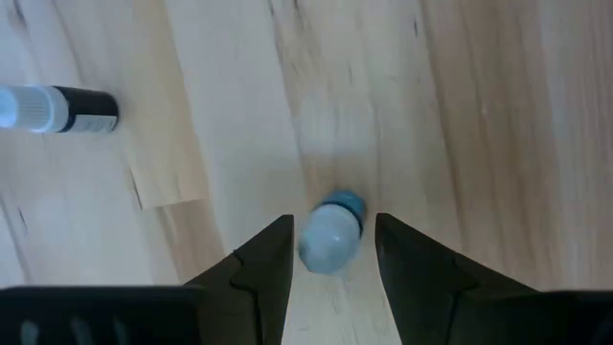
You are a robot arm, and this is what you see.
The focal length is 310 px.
In the camera image, the dark bottle at (62,108) is absent from which side of the white cap at (329,235): left or right? Format: JSON
Answer: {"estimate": "right"}
If the camera wanted to lean toward the dark bottle at (62,108), which way would it lean, right or left? Format: JSON
Answer: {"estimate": "left"}
With y pointing up, when moving the mouse from the white cap at (329,235) to the dark bottle at (62,108), is the vertical offset negative or positive? Format: JSON
Answer: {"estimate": "positive"}
